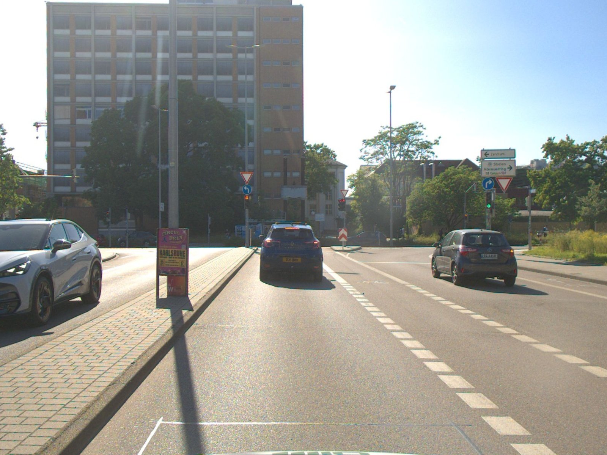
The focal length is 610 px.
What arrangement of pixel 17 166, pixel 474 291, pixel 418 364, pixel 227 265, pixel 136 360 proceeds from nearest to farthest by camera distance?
1. pixel 136 360
2. pixel 418 364
3. pixel 474 291
4. pixel 227 265
5. pixel 17 166

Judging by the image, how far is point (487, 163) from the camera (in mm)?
31125

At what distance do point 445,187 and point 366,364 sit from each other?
210 feet

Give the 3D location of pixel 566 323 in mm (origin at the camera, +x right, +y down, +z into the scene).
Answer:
(4458, 1547, 10502)

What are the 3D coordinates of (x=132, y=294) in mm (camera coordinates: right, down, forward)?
(-3708, 1392, 13239)

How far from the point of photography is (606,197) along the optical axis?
6190cm

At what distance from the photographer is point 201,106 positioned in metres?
76.8

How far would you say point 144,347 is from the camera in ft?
22.7

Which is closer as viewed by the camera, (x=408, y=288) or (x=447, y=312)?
(x=447, y=312)

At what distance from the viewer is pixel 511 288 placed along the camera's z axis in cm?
1634

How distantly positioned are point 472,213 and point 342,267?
154ft

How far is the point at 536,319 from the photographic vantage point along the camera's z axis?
1080cm

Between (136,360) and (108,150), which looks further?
(108,150)

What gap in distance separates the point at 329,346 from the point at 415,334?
1.64 metres

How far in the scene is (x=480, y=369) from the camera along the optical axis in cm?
685

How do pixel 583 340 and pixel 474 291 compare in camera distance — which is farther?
pixel 474 291

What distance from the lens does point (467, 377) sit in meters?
6.50

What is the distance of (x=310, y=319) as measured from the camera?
33.7ft

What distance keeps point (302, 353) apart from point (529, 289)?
1056cm

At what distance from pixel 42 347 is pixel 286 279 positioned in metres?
11.1

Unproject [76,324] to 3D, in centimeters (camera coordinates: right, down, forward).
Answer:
(-345, 141, 924)

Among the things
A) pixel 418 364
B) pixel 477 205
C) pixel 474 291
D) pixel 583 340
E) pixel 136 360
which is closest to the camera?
pixel 136 360

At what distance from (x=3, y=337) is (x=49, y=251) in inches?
65.9
